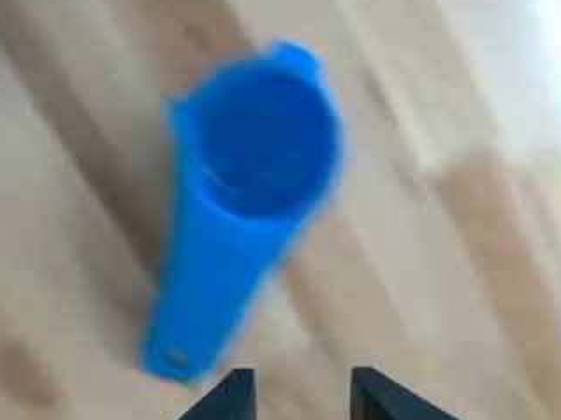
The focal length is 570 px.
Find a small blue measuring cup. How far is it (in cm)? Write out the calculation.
Location: (240, 195)
Opposite edges: (232, 335), (263, 50)
Span in the image = √((263 - 232)² + (335 - 50)²) = 287 px
Physical span ≈ 10.9 cm
Depth = focal length · physical span / span in the image = 570 · 10.9 / 287 = 21.6 cm
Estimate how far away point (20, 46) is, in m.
0.21
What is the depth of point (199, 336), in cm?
23.1
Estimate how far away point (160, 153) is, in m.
0.23
